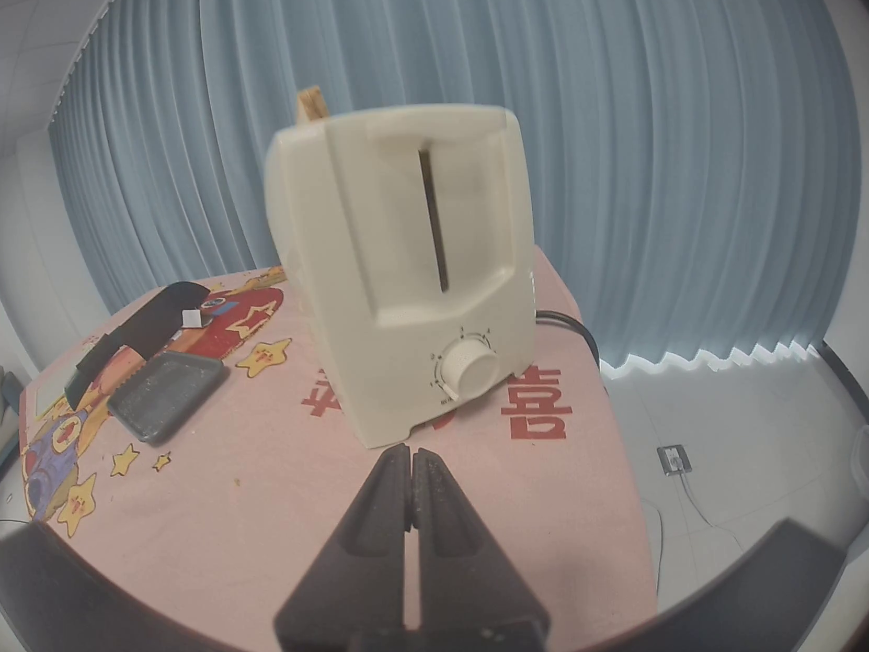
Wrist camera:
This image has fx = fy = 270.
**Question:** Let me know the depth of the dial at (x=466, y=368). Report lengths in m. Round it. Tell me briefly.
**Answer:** The distance from the camera to the dial at (x=466, y=368) is 0.13 m.

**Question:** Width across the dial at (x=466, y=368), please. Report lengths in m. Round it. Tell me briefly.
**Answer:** The dial at (x=466, y=368) is roughly 0.03 m across.

